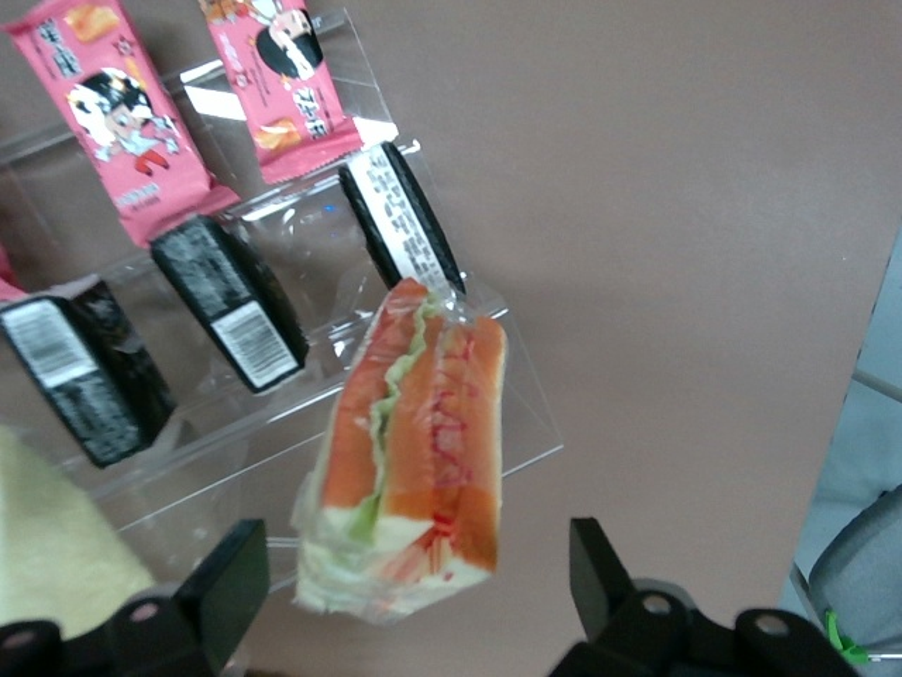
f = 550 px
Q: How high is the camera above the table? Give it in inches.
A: ~14.5 in
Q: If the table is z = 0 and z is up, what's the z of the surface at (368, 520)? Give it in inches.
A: ~9.9 in
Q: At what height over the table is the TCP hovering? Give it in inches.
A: ~9.1 in
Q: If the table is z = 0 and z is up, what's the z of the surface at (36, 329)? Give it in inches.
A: ~5.6 in
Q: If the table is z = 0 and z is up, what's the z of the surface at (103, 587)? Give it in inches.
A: ~7.0 in
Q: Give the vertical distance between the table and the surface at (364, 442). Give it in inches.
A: ~9.1 in
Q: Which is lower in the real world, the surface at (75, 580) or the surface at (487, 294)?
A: the surface at (487, 294)
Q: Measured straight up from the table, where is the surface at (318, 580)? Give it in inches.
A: ~9.4 in
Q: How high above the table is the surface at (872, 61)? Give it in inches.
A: ~0.0 in
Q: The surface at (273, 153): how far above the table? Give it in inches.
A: ~2.4 in
